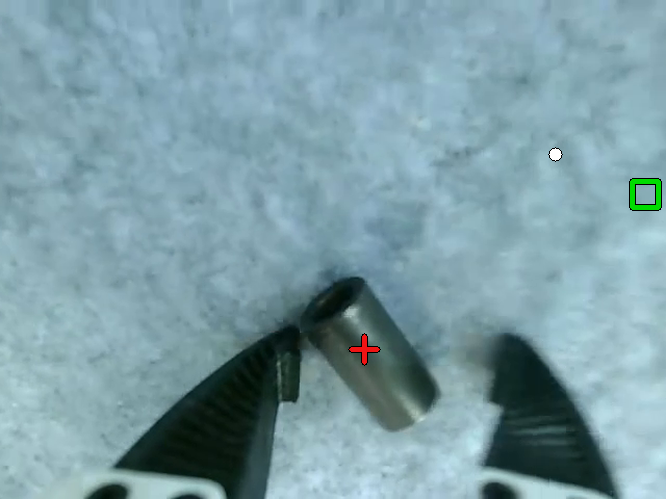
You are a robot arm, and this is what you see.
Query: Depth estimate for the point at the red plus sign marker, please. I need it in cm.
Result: 10.2
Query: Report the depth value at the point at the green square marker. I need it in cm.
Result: 9.7
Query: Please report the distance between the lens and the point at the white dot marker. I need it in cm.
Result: 9.4
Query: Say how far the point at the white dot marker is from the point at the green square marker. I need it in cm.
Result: 2.1
